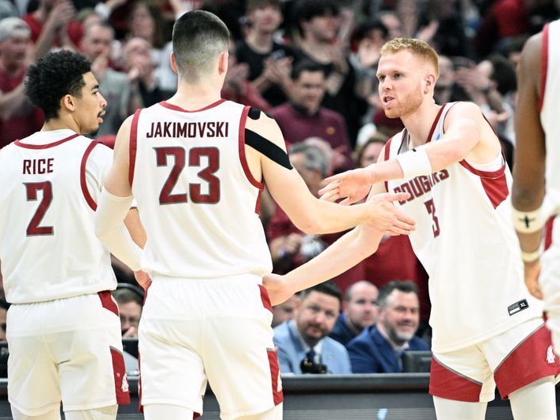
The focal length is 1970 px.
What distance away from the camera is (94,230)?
33.2 feet

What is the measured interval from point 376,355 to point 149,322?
23.4 ft

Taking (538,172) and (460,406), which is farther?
(460,406)

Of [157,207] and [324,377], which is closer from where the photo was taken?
[157,207]

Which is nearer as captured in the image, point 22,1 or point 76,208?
point 76,208

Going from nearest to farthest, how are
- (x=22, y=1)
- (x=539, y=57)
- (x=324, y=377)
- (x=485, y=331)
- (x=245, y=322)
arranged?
1. (x=539, y=57)
2. (x=245, y=322)
3. (x=485, y=331)
4. (x=324, y=377)
5. (x=22, y=1)

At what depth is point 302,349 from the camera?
15571 millimetres

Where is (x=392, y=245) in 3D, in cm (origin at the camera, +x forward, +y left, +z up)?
(1801, -103, -32)

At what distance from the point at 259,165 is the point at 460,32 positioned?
19209mm

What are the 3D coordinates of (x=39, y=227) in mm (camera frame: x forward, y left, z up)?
(10195, 1244, -90)

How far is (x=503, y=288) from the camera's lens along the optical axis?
32.8ft

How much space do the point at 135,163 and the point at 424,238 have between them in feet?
7.70

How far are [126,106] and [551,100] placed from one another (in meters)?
13.8

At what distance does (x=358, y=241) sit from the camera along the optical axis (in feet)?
35.9

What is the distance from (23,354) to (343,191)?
1983 mm

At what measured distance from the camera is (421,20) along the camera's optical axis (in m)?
27.5

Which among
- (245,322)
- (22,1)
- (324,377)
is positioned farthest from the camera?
(22,1)

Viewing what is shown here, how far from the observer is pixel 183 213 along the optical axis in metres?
8.49

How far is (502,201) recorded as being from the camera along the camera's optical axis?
1012 cm

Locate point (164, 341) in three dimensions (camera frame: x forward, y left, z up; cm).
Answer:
(844, 50, -56)

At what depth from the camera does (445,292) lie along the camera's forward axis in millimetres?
10256

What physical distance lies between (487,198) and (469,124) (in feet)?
1.42

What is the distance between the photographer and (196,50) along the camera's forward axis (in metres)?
8.72
